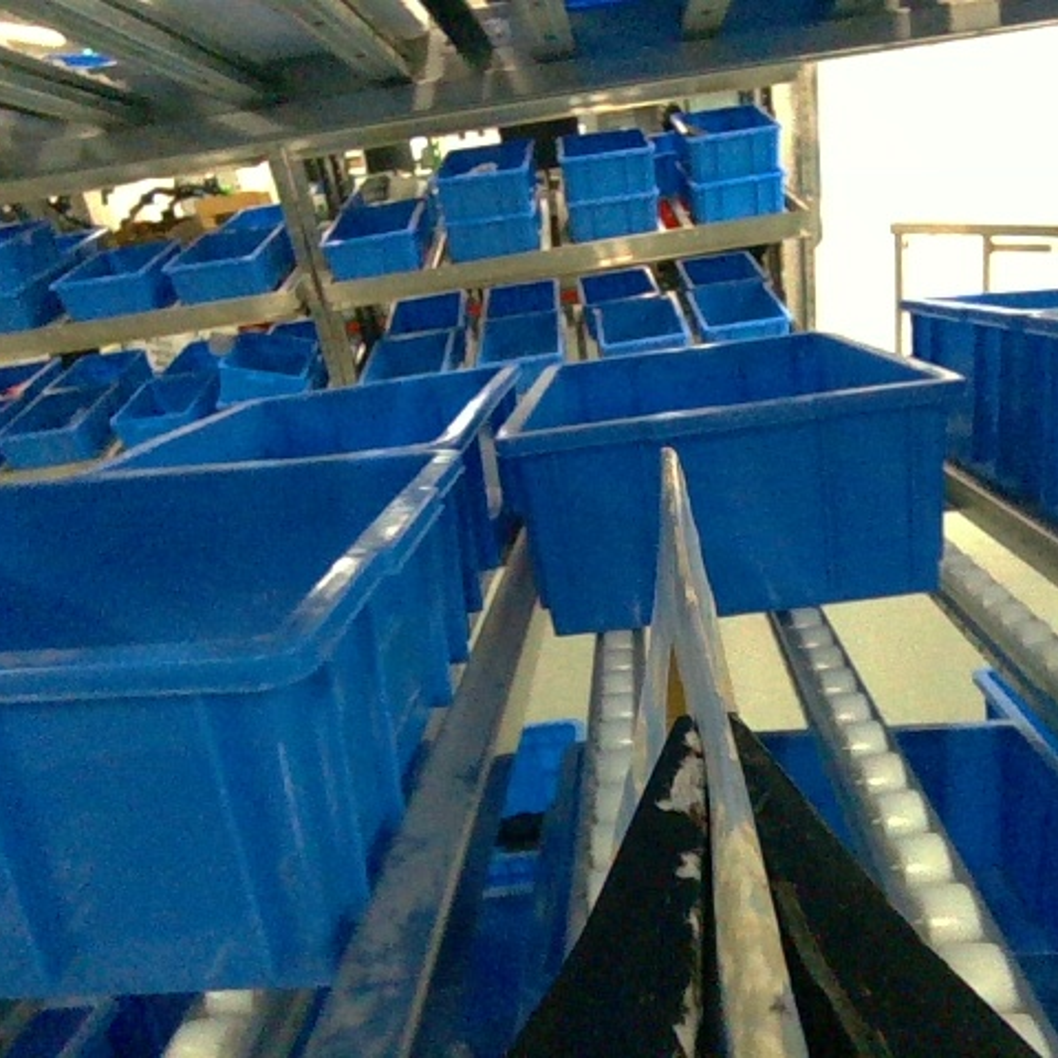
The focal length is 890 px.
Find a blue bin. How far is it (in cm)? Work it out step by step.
Location: (807, 435)
Endpoints: (510, 506), (941, 453)
Size in pixels = sqrt((941 - 510)^2 + (506 - 453)^2) = 434 px
Actual size ≈ 33.7 cm
Distance from the camera = focal length * actual size / size in pixels = 890 * 33.7 / 434 = 69.1 cm
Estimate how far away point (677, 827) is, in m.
0.077
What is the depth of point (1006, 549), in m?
0.827
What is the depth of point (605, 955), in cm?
6.5
